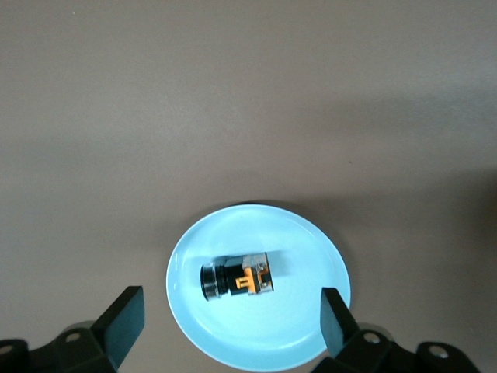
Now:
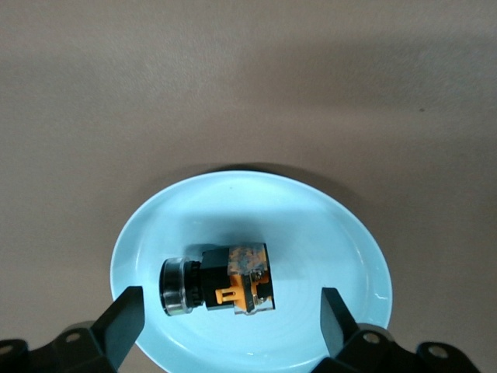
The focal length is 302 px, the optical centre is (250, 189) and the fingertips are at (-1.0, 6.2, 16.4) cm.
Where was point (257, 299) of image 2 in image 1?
[262, 284]
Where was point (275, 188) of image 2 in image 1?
[269, 214]
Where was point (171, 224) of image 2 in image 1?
[204, 242]
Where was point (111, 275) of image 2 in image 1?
[167, 277]
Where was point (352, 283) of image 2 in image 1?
[326, 275]
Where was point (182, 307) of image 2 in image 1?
[216, 294]
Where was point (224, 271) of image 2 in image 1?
[240, 267]
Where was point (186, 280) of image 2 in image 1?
[217, 276]
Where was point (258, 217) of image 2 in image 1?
[260, 234]
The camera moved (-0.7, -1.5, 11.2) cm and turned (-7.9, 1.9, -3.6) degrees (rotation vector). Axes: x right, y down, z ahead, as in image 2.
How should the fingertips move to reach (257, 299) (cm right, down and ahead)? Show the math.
Same point in image 1: (262, 284)
Lens distortion: small
With the camera's turn undone = (262, 284) rotated by (7.9, -1.9, 3.6) degrees = (247, 240)
Parallax in y = 240 - 299 = -59 px
Pixels from centre = 240 - 189 = 51 px
Depth = (focal length · move down - pixels from centre · move ahead) / parallax = (302 · (-1.5) - 51 · 11.2) / (-59) = (-453 - 571.2) / (-59) = -1024.2 / (-59) = 17.4 cm
Right of the camera = (x - centre x) · depth / focal length = (257 - 250) · 17.4 / 302 = 0.4 cm
Down from the camera = (y - centre y) · depth / focal length = (299 - 189) · 17.4 / 302 = 6.3 cm
Offset = (right, down, depth) - fingertips = (0.4, 6.3, 17.4) - (-1.0, 6.2, 16.4) = (1.4, 0.1, 1.0) cm
Would the fingertips close on that exact spot? maybe
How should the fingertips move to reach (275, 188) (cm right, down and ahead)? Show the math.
Same point in image 1: (269, 214)
Lens distortion: small, but the parallax is too slight for a reliable depth
Depth ≈ 17.7 cm
Right of the camera = (x - centre x) · depth / focal length = (275 - 250) · 17.7 / 302 = 1.5 cm
Down from the camera = (y - centre y) · depth / focal length = (188 - 189) · 17.7 / 302 = -0.1 cm
Offset = (right, down, depth) - fingertips = (1.5, -0.1, 17.7) - (-1.0, 6.2, 16.4) = (2.5, -6.3, 1.3) cm
Would the fingertips close on that exact spot? no
